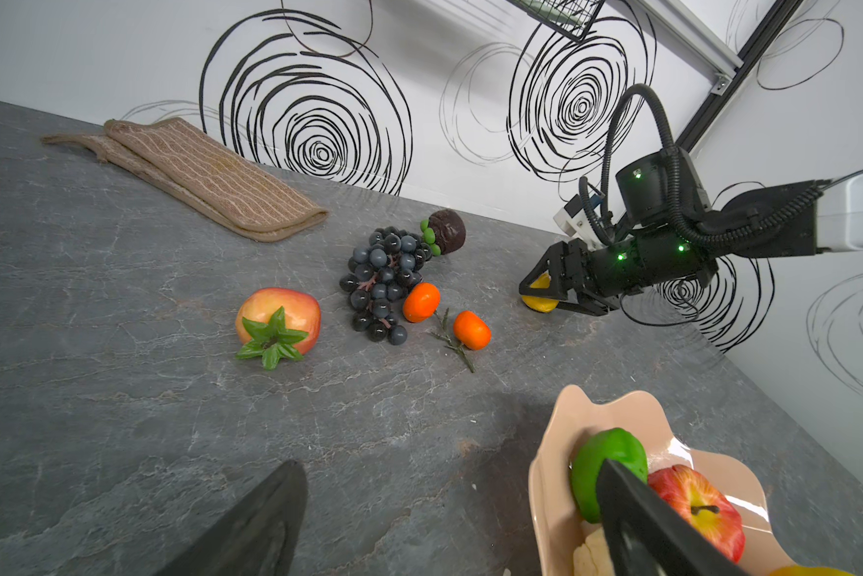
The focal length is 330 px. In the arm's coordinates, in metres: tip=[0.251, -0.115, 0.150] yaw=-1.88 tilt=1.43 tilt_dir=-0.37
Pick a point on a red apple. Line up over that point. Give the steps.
Red apple: pixel (676, 482)
Where the gripper would land: below the image
Error right in the image ≈ 0.211 m
Error up in the image ≈ 0.069 m
Image right, in the arm's axes = (cos(yaw), sin(yaw)) = (cos(-1.88), sin(-1.88)) = (-0.304, -0.953)
Image up, in the arm's axes = (-sin(yaw), cos(yaw)) = (0.953, -0.304)
Move = error right × image right + error up × image up = 0.211 × (-0.304, -0.953) + 0.069 × (0.953, -0.304) = (0.002, -0.222) m
New position = tip + move = (0.251, -0.115) + (0.002, -0.222) = (0.253, -0.337) m
Length of the move = √(0.002² + (-0.222)²) = 0.222 m
Lined up already (within 0.02 m)? 0.222 ≥ 0.02, so no
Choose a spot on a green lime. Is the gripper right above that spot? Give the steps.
Green lime: pixel (614, 444)
Where the gripper would land: below the image
Error right in the image ≈ 0.168 m
Error up in the image ≈ 0.089 m
Image right, in the arm's axes = (cos(yaw), sin(yaw)) = (cos(-1.88), sin(-1.88)) = (-0.304, -0.953)
Image up, in the arm's axes = (-sin(yaw), cos(yaw)) = (0.953, -0.304)
Move = error right × image right + error up × image up = 0.168 × (-0.304, -0.953) + 0.089 × (0.953, -0.304) = (0.034, -0.187) m
New position = tip + move = (0.251, -0.115) + (0.034, -0.187) = (0.285, -0.302) m
Length of the move = √(0.034² + (-0.187)²) = 0.190 m
Lined up (within 0.02 m)? 0.190 ≥ 0.02, so no
